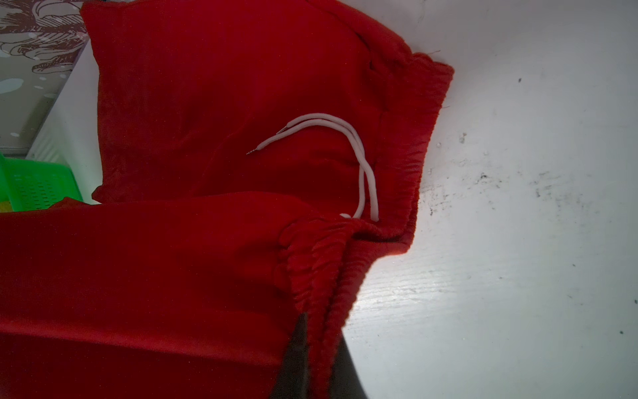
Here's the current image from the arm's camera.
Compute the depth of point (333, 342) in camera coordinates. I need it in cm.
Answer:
Looks like 7.4cm.
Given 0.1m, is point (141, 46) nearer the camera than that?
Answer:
no
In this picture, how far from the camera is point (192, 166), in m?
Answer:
That's 0.306m.
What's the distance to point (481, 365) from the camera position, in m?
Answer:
The depth is 0.208m.
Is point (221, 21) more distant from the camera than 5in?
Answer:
yes
